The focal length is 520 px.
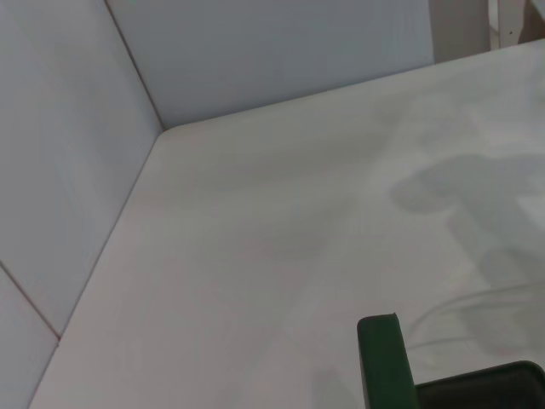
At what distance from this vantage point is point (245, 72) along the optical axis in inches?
26.93

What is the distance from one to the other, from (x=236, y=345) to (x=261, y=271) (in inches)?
3.10

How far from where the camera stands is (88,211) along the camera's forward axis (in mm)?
530

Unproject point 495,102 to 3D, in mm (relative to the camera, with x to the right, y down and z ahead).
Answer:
(248, -113, 569)

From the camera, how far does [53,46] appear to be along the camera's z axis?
0.509 m

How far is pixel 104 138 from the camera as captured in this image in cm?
58.1

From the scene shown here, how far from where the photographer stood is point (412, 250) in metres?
0.428

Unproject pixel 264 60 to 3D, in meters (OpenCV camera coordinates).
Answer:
(-0.003, -0.190, 0.673)

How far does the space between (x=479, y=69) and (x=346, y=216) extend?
29.5 cm

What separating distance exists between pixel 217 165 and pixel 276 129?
0.093 m

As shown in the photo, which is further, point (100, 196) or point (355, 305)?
point (100, 196)

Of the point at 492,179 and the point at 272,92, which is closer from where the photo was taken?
the point at 492,179

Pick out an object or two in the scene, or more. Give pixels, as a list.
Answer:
- case [387,362]

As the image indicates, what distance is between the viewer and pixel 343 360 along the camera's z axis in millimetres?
363

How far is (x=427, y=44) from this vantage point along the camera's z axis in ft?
2.188

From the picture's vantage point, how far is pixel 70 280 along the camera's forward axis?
1.591ft

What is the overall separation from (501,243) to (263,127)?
0.352 metres

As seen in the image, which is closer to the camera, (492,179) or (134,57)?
(492,179)
